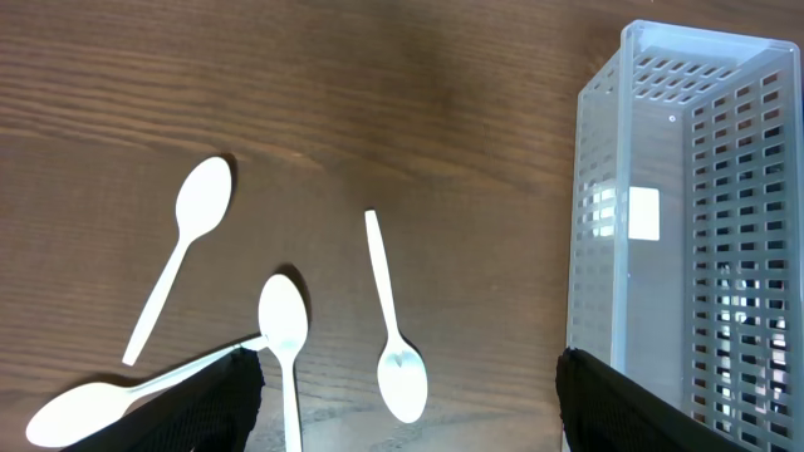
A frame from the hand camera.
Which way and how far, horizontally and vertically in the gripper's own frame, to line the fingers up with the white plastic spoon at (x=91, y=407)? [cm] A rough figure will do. left 23 centimetres; down 18 centimetres
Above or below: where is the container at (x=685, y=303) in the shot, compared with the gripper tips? above
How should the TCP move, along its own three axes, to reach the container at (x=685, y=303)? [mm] right 240 millimetres; down 138 millimetres; forward 212 millimetres
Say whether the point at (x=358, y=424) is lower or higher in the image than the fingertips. lower
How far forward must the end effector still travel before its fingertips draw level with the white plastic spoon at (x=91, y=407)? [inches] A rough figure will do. roughly 5 inches
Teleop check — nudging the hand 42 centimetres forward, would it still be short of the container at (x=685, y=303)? nope
